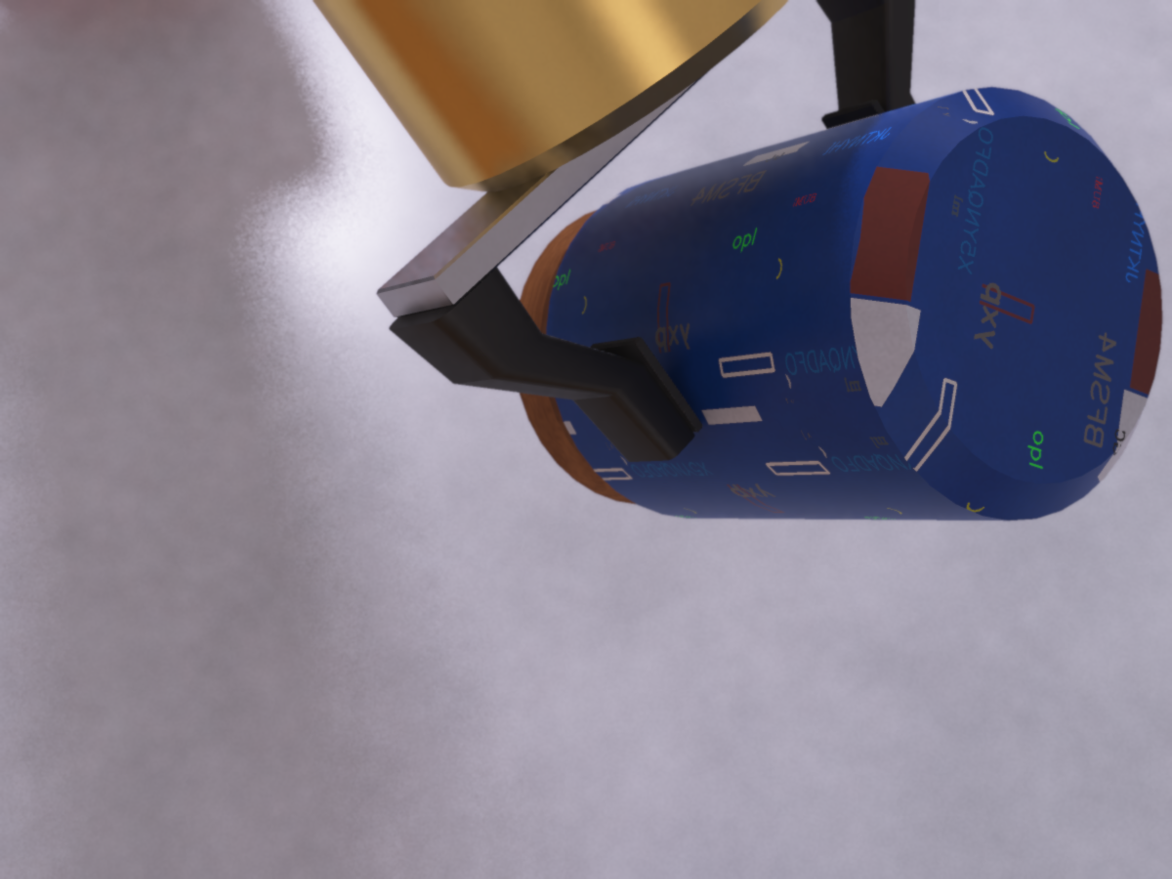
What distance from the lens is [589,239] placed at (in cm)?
33.5

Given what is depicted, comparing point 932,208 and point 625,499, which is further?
point 625,499

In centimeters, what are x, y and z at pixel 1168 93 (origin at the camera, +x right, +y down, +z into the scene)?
(21.1, -12.5, 61.3)

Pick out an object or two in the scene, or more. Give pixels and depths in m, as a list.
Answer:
- jar (871, 319): 0.261 m

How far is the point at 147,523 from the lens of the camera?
0.524 m

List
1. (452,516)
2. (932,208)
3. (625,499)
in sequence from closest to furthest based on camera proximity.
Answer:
(932,208)
(625,499)
(452,516)

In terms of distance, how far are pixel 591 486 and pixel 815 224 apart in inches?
4.14

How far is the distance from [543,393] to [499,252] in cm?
3.0

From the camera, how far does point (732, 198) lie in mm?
298

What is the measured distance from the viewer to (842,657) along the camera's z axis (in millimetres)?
501

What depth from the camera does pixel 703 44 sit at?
266 millimetres

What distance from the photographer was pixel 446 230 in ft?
0.962

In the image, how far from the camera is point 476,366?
27.8 centimetres

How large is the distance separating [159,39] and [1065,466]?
17.64 inches

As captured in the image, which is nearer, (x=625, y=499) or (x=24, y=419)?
(x=625, y=499)

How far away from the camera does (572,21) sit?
262 millimetres

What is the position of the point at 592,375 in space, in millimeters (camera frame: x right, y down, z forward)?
(1, -11, 288)

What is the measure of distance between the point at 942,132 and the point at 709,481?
81mm
